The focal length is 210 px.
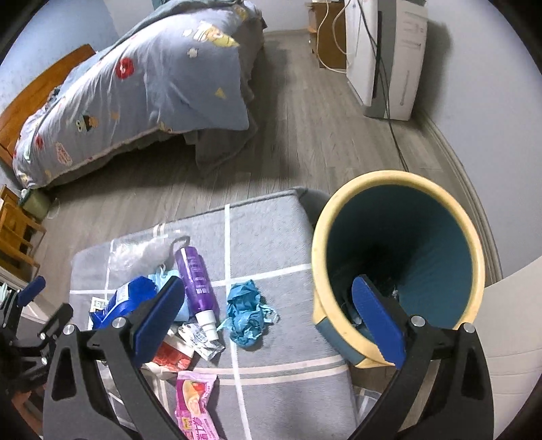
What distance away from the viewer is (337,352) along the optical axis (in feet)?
0.628

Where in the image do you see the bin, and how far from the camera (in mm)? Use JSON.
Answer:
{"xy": [399, 264], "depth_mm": 380}

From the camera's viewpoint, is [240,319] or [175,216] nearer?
[240,319]

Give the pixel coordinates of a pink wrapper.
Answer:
(192, 402)

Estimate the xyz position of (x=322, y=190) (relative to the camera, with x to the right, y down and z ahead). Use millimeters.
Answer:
(158, -90, 586)

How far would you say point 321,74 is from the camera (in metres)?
1.012

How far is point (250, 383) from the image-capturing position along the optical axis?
0.622ft

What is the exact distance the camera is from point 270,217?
292 millimetres

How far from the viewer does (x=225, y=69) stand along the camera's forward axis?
400 mm

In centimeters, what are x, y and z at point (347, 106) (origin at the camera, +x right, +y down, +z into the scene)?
(35.8, -52.3, 79.6)

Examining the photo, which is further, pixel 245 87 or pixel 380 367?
pixel 245 87

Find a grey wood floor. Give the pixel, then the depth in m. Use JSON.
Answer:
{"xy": [305, 135], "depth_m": 0.717}

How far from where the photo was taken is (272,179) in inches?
24.98

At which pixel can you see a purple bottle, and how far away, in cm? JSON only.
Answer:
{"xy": [196, 280], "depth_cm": 24.2}

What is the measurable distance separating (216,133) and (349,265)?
54.4cm

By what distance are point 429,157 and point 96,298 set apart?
1050 mm

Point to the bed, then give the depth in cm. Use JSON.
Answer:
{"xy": [135, 85], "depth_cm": 41.9}

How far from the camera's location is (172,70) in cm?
39.0

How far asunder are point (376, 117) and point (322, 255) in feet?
2.669

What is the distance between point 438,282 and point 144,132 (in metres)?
0.861

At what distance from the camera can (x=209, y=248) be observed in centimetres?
28.7

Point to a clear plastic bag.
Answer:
(142, 251)

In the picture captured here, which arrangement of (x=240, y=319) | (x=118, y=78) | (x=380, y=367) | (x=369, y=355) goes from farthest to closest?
(x=118, y=78) → (x=380, y=367) → (x=240, y=319) → (x=369, y=355)
